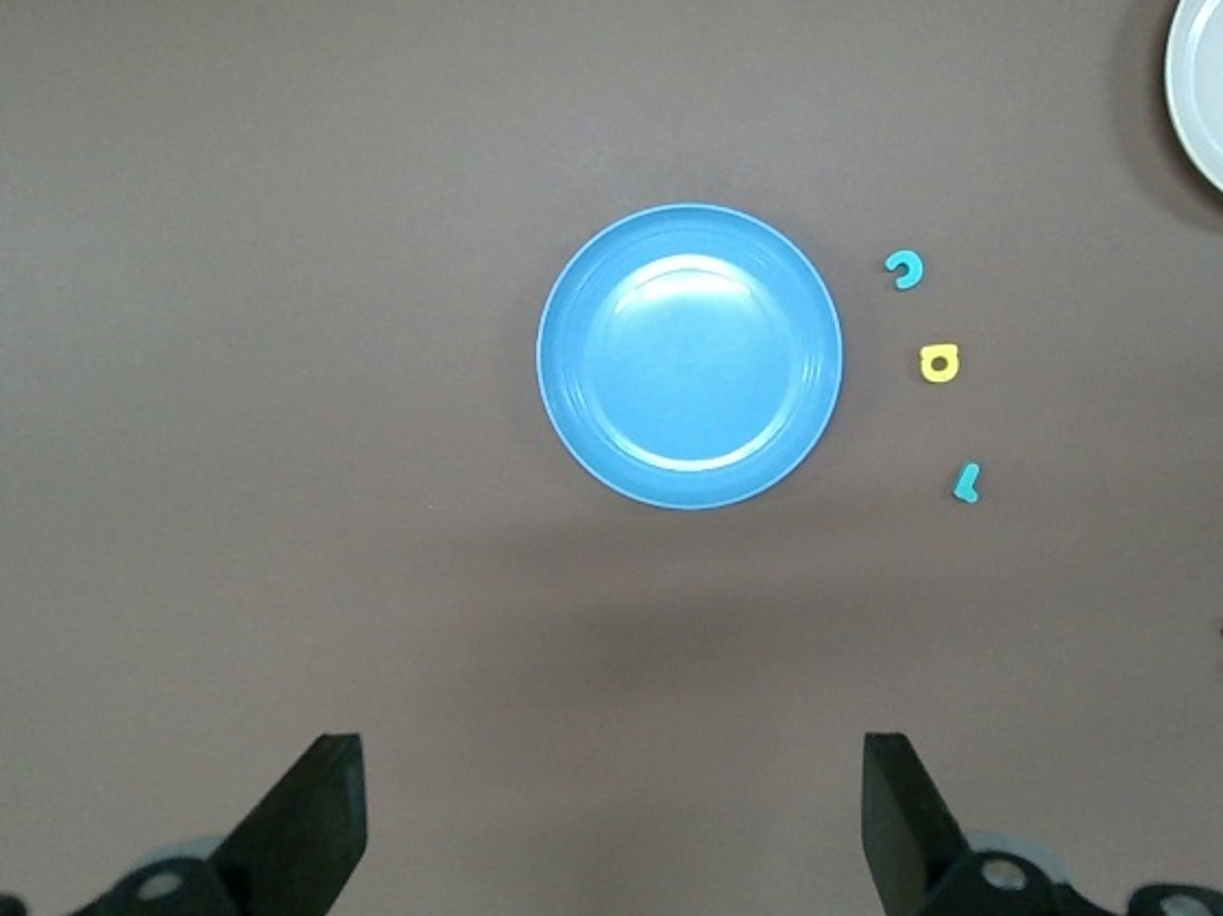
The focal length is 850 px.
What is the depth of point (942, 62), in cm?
54.2
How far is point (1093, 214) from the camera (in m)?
0.55
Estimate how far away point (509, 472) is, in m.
0.58
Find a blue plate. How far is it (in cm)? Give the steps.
Position in the image: (689, 341)
Endpoints: (688, 203), (688, 507)
Size in the image = 507 - 203 = 304 px
True size ≈ 19.7 cm
Depth = focal length · true size / size in the image = 850 · 19.7 / 304 = 55.1 cm
